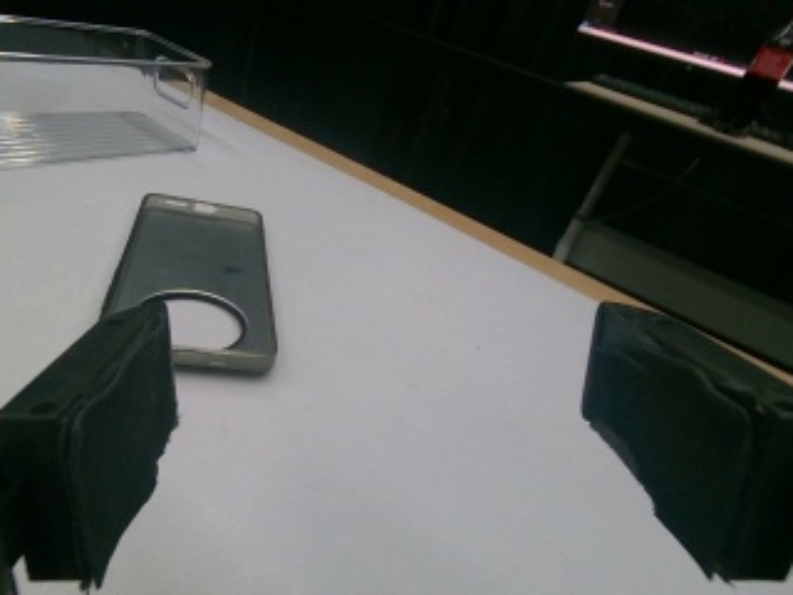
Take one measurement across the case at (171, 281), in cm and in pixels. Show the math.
Actual span ≈ 8.4 cm
Endpoints: (116, 272), (272, 298)
Span in the image = sqrt((272 - 116)^2 + (298 - 272)^2) = 158 px
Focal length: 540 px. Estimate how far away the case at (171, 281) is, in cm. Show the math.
Depth = focal length * actual span / span in the image = 540 * 8.4 / 158 = 28.7 cm
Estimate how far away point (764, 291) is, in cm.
167.0
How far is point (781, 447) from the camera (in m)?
0.063
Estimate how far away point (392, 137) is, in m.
1.613
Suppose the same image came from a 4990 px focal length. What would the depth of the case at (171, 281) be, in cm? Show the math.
Depth = focal length * actual span / span in the image = 4990 * 8.4 / 158 = 265.3 cm
